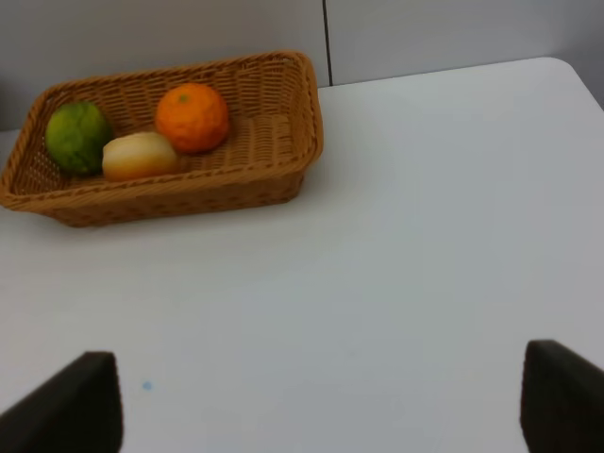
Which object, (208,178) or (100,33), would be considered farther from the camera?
(100,33)

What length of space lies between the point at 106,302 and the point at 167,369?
0.316ft

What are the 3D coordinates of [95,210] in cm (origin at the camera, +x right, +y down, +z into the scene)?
(-18.8, -1.8, 52.3)

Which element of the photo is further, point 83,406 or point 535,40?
point 535,40

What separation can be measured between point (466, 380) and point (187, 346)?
21.1 centimetres

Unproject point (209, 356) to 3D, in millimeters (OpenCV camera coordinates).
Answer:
(-71, 97, 439)

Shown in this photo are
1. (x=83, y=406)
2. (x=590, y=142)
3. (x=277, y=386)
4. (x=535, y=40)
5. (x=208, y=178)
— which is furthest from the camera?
(x=535, y=40)

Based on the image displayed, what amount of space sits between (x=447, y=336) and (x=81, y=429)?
1.173 ft

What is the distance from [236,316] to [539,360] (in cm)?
36.8

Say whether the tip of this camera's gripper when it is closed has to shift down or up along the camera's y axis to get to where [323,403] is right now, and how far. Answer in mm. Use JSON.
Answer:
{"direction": "down", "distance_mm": 90}

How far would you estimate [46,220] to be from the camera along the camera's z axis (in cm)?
57.8

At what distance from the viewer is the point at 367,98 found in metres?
0.657

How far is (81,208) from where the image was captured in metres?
0.514

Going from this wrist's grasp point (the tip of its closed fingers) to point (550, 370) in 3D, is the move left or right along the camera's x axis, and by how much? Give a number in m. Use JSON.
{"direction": "right", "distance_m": 0.041}

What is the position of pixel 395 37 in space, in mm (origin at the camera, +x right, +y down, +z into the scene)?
(104, -214, 634)

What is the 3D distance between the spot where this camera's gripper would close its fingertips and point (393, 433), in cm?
28.4

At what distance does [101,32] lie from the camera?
0.606 meters

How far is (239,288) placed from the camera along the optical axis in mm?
483

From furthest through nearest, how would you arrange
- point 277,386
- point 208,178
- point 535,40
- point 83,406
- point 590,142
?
point 535,40, point 590,142, point 208,178, point 277,386, point 83,406

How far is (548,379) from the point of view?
107 mm

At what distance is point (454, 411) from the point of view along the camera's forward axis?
38.3cm

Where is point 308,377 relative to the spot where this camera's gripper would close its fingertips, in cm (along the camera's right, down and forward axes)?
(0.0, 7.6, 29.5)

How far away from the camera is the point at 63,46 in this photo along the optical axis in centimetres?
61.6

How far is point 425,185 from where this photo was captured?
1.782 feet

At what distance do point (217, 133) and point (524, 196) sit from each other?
300 mm

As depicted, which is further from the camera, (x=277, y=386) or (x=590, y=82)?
(x=590, y=82)

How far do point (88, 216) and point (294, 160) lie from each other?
0.203m
